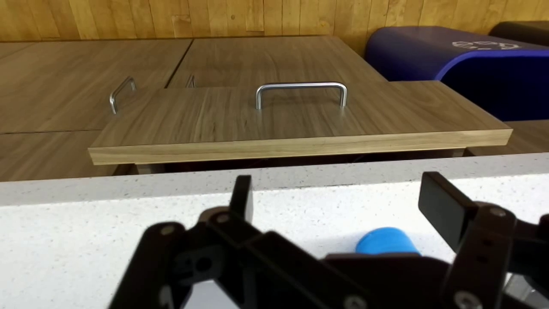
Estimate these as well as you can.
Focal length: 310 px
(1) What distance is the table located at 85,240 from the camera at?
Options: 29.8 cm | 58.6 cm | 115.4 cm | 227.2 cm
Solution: 29.8 cm
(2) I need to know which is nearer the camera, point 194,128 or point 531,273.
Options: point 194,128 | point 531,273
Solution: point 531,273
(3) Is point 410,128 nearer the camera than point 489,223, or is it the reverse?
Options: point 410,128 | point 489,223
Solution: point 489,223
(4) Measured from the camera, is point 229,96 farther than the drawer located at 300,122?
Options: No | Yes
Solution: Yes
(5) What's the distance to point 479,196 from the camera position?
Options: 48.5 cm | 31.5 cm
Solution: 31.5 cm
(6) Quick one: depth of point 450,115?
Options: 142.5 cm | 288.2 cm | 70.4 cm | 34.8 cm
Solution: 34.8 cm
